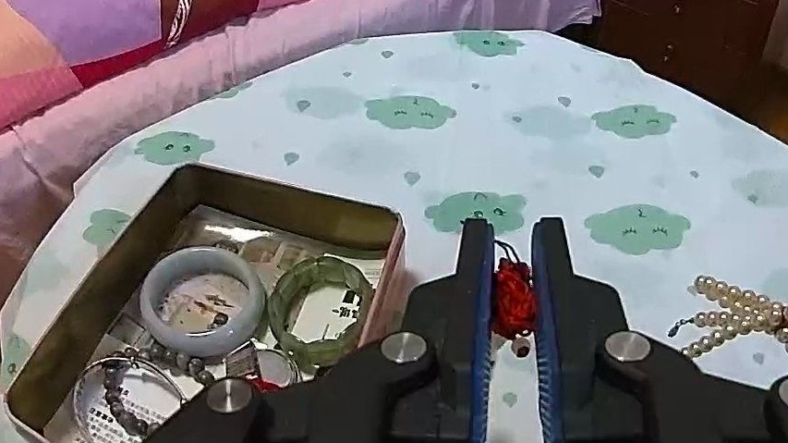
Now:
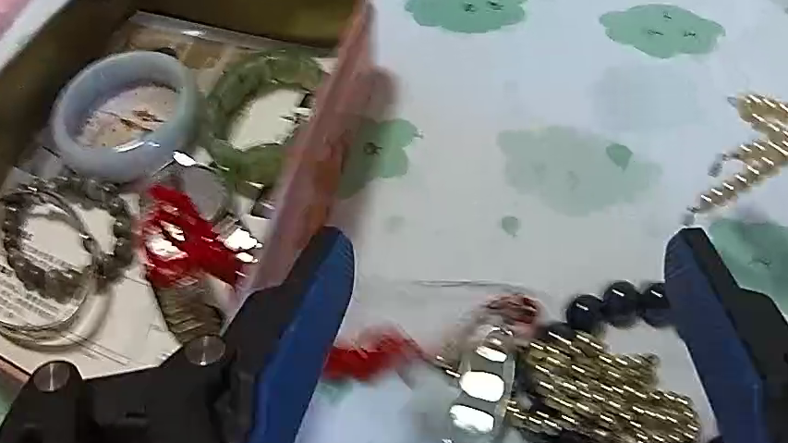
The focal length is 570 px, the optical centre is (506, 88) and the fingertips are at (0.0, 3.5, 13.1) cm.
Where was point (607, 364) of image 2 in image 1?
out of view
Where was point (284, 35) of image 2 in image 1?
[328, 237]
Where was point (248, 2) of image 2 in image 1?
[298, 212]
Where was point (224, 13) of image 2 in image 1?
[276, 216]
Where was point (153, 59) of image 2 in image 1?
[222, 256]
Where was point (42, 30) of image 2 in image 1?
[129, 225]
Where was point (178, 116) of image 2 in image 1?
[250, 307]
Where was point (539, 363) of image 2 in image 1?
out of view
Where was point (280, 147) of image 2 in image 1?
[336, 341]
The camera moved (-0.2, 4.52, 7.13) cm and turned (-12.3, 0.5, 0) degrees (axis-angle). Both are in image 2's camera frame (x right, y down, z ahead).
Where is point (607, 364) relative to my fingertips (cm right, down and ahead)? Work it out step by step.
Same point in image 1: out of view, so can't triangulate
Depth: about 16.3 cm
Right of the camera: about 3.2 cm
Down from the camera: about 8.7 cm
Offset = (right, down, depth) - fingertips = (3.2, 8.7, 16.3) - (0.0, 3.5, 13.1) = (3.2, 5.2, 3.2) cm
Between the fingers? no
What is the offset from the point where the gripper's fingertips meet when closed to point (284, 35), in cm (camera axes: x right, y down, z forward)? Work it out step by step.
Same point in image 1: (328, 237)
Lens distortion: too large to triangulate
Depth: about 26.2 cm
Right of the camera: about -10.8 cm
Down from the camera: about -2.6 cm
Offset = (right, down, depth) - fingertips = (-10.8, -2.6, 26.2) - (0.0, 3.5, 13.1) = (-10.8, -6.1, 13.1) cm
Between the fingers? no
